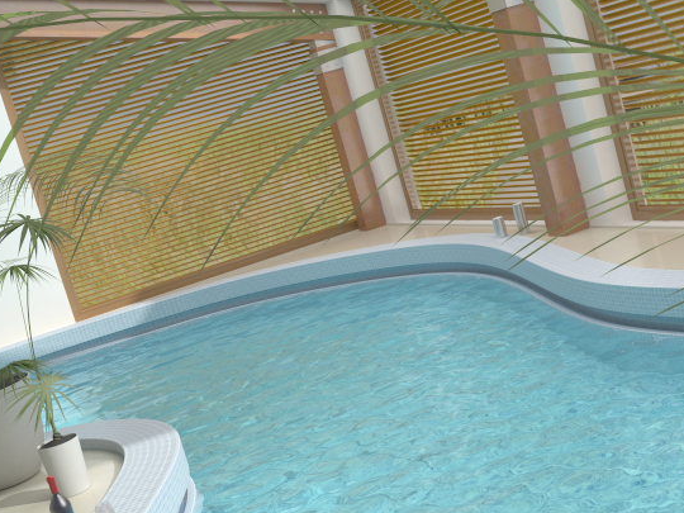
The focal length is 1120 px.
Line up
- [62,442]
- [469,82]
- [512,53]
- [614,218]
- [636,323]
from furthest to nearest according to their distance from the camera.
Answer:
[469,82] → [614,218] → [636,323] → [62,442] → [512,53]

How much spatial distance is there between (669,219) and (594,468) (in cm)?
485

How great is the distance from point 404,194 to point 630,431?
30.7 ft

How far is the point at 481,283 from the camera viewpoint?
10.9 meters

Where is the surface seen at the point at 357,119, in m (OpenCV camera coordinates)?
(0.22, -1.84, 15.13)

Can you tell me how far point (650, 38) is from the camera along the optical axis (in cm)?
976

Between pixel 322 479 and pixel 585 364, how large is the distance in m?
1.96

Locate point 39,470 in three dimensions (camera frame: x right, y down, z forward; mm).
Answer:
(-2017, 1431, 7539)

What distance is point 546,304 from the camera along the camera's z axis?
9221mm

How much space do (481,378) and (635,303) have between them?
1.16 metres

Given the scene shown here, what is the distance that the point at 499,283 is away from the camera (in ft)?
34.9

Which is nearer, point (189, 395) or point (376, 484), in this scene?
point (376, 484)

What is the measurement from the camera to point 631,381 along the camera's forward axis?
6664mm

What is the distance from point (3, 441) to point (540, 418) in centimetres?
339

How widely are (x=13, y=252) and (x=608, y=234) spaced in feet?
24.7

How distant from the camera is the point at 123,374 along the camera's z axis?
1148 cm

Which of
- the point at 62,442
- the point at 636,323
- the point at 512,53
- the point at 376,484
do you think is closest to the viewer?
the point at 512,53

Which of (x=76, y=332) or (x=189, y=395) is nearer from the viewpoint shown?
(x=189, y=395)

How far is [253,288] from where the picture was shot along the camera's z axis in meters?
13.5

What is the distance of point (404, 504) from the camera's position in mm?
5769

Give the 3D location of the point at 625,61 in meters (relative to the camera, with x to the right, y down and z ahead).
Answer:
(2.59, -1.78, 10.22)

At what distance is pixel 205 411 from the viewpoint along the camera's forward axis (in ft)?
29.4
